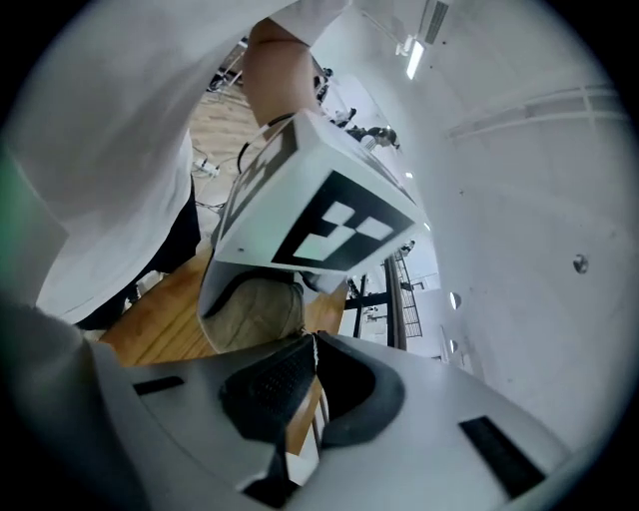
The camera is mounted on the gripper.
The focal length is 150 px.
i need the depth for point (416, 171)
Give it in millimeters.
3119

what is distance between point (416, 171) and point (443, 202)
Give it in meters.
1.048

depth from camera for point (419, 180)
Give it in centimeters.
320.8

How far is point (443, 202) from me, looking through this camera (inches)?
120.8

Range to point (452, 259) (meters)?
3.615

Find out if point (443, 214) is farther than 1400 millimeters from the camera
Yes.

